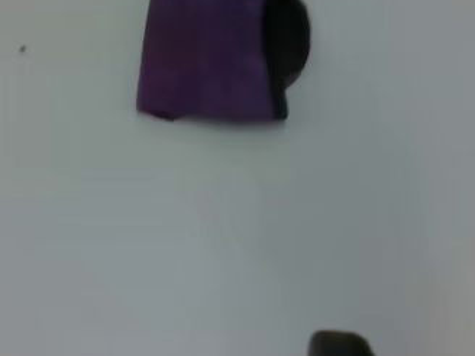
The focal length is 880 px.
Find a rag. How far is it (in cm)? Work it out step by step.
Position in the image: (209, 60)
Endpoints: (144, 38), (311, 41)
Span in the image = sqrt((311 - 144)**2 + (41 - 38)**2) = 167 px
Real span ~ 11.4 cm
Distance from the camera = focal length * real span / span in the image = 880 * 11.4 / 167 = 60.1 cm
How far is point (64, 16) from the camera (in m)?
0.608
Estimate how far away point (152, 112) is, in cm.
56.1
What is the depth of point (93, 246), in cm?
52.2
